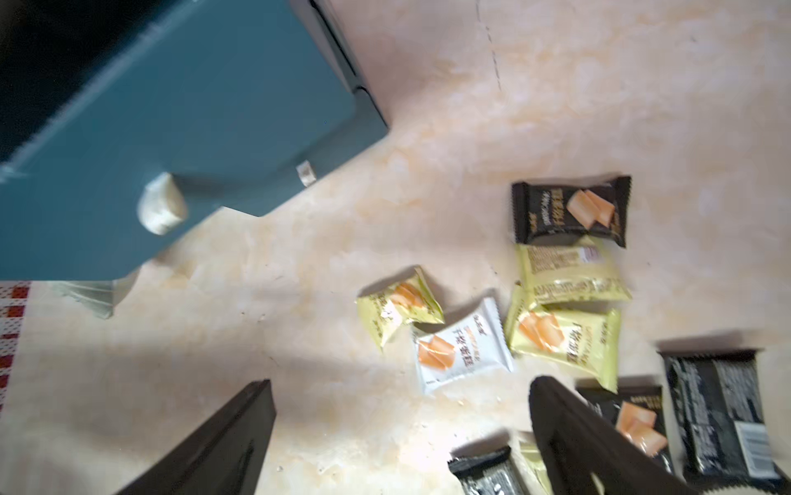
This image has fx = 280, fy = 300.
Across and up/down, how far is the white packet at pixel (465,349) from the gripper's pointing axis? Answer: 2.2 in to the right, then 3.6 in down
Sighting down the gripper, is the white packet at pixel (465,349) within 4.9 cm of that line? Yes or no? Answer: No
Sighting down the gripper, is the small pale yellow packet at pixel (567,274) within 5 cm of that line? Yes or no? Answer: No
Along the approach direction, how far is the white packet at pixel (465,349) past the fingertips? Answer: 4.4 in
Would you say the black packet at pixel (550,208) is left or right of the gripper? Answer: Right
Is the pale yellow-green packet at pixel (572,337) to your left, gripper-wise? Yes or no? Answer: No
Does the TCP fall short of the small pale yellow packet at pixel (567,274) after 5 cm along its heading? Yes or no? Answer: Yes
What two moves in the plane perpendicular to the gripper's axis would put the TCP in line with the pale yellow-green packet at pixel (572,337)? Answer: 5.3 in to the right, then 2.7 in down
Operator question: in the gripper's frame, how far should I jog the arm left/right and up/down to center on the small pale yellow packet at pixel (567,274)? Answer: 5.0 in to the right, then 1.0 in down
